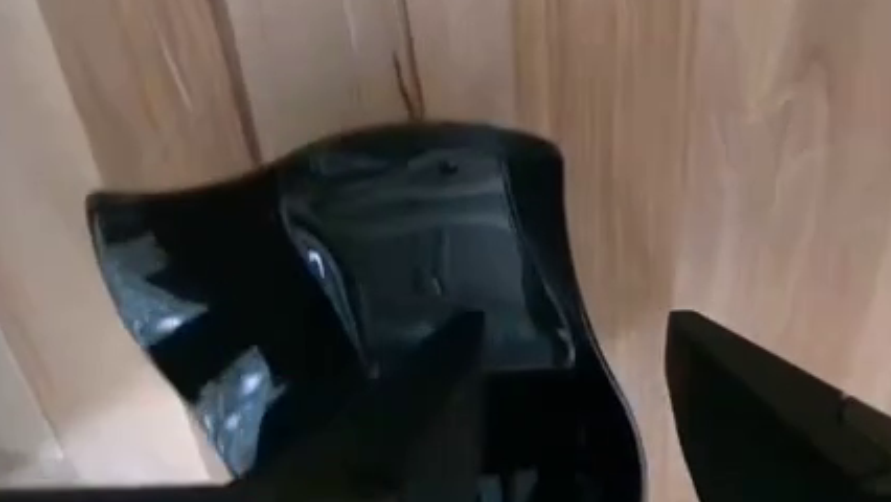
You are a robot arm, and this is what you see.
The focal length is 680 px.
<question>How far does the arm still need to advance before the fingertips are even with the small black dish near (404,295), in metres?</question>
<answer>Looks like 0.015 metres.</answer>
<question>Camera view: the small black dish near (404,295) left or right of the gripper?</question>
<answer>The answer is left.</answer>
